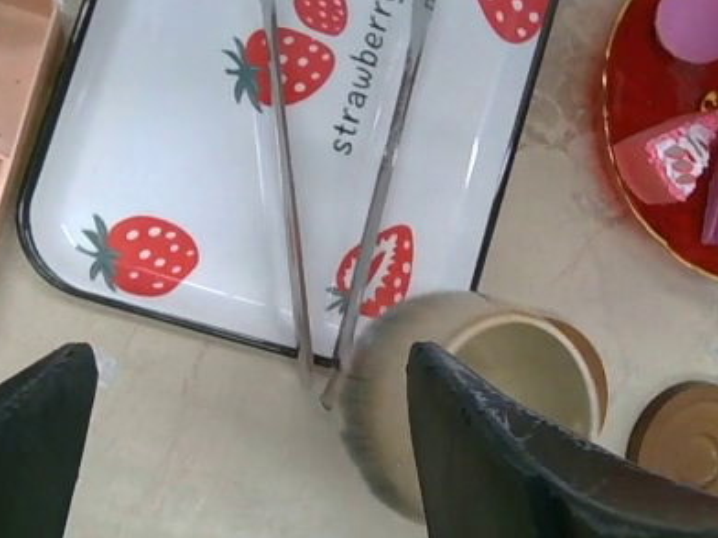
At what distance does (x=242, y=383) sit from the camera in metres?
0.414

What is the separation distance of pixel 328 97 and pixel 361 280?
111 mm

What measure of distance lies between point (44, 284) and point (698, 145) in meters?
0.405

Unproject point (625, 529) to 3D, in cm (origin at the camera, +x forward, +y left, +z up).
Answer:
(5.9, -2.1, -2.1)

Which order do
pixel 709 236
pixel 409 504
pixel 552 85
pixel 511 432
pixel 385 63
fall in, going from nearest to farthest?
1. pixel 511 432
2. pixel 409 504
3. pixel 385 63
4. pixel 552 85
5. pixel 709 236

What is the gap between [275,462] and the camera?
424mm

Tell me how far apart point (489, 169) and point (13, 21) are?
0.946ft

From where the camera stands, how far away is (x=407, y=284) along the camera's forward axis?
44.3cm

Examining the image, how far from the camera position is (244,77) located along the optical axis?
0.402 m

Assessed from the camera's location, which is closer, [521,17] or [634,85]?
[521,17]

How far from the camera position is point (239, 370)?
413 mm

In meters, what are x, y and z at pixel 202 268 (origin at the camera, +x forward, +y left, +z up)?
(0.399, 0.089, 0.001)

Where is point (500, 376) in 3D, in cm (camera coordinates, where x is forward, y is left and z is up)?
(31.2, -6.0, -4.5)

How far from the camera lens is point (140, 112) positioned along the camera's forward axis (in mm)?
381

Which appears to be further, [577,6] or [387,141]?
[577,6]

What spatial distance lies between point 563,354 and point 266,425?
19.1cm

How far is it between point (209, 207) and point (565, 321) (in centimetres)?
24.8

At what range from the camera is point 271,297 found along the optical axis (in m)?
0.414

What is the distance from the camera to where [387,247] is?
0.437 m

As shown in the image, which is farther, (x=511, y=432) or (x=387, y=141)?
(x=387, y=141)

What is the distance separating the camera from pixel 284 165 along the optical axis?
1.352 ft

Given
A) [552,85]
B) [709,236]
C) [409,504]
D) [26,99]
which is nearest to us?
[409,504]

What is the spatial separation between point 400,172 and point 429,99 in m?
0.050
